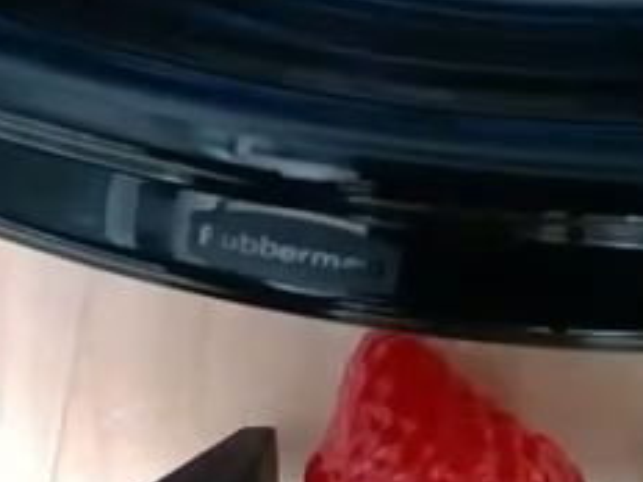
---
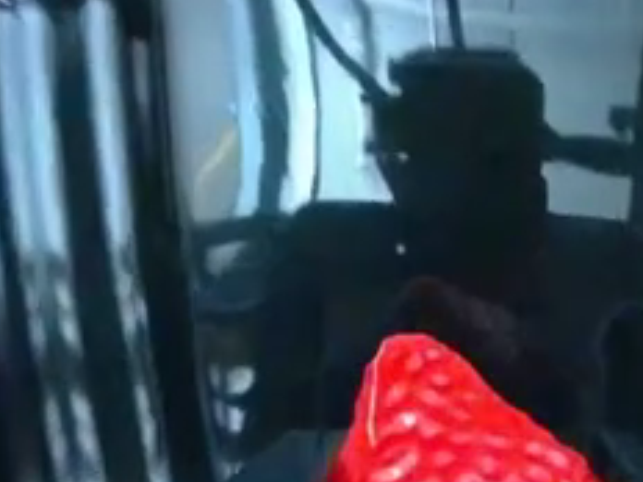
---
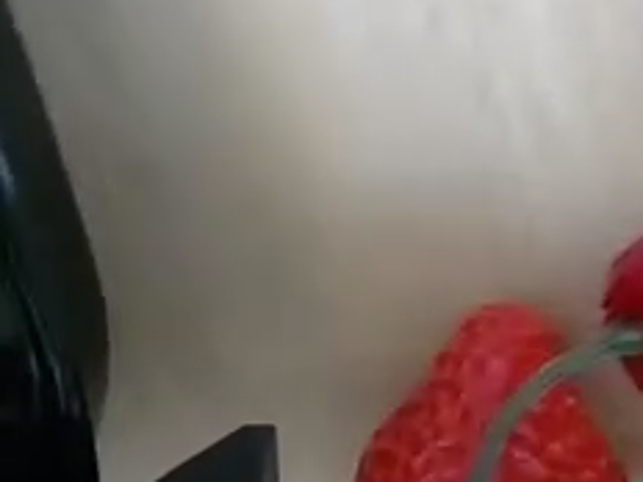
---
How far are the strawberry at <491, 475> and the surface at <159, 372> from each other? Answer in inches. ~2.0 inches
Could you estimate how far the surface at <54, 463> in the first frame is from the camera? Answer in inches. ~4.2 inches
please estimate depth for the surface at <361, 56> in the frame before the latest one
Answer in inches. ~4.4 inches
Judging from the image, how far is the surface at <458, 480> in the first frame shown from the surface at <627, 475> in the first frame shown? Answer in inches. ~0.8 inches
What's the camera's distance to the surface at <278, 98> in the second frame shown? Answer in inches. ~4.5 inches
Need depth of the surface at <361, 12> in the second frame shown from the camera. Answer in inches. ~4.4 inches
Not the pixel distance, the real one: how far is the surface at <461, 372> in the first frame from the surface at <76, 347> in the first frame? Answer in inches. ~1.7 inches
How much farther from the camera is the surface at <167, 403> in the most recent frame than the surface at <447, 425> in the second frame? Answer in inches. 1.3 inches
